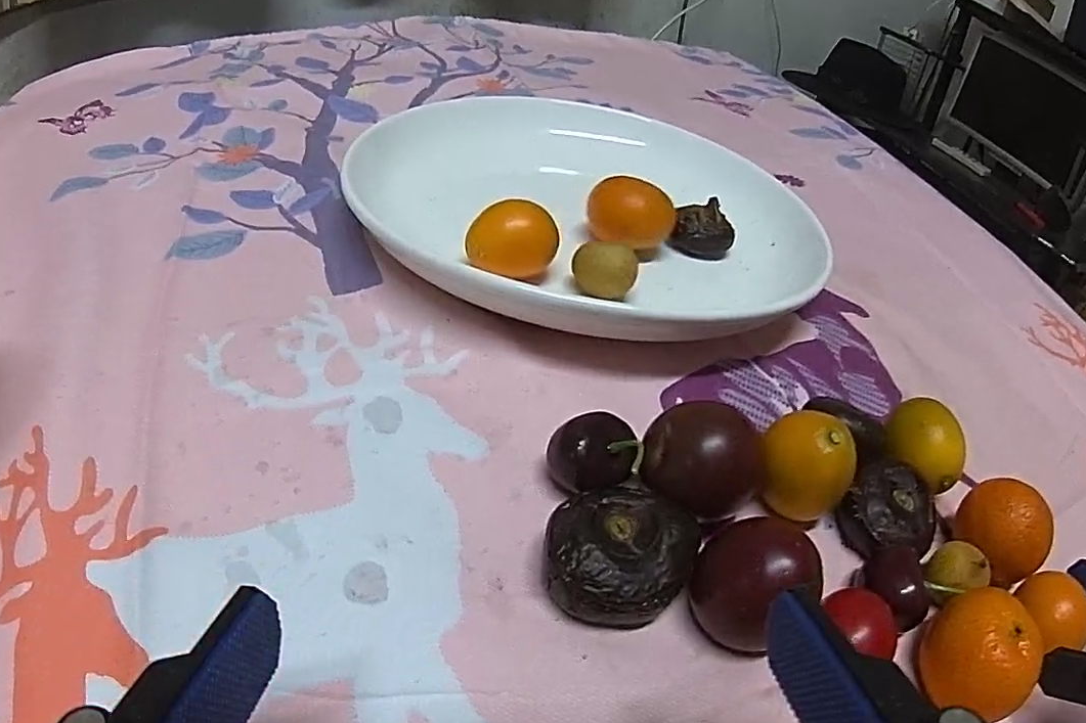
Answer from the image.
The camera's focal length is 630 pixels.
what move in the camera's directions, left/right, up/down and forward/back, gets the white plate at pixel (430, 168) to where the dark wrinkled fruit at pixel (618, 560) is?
78 millimeters to the right, 182 millimeters down, 170 millimeters back
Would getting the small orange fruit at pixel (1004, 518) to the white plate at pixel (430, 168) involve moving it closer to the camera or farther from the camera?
farther
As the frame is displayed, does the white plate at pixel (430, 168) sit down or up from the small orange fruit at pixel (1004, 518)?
up
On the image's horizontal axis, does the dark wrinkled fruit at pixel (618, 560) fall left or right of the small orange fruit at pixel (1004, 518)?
left
